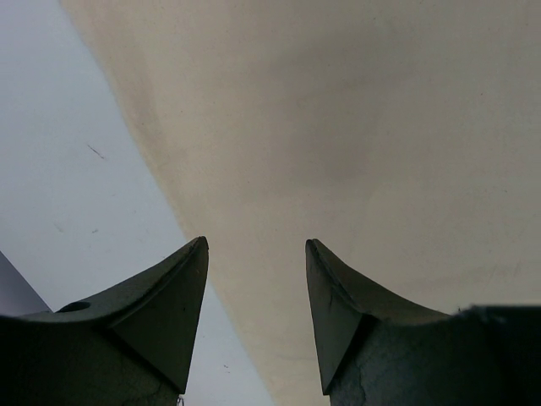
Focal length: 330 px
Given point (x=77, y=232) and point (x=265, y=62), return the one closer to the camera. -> Point (x=265, y=62)
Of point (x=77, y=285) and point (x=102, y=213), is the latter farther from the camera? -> Nope
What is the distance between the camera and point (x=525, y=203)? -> Roughly 23.4 cm
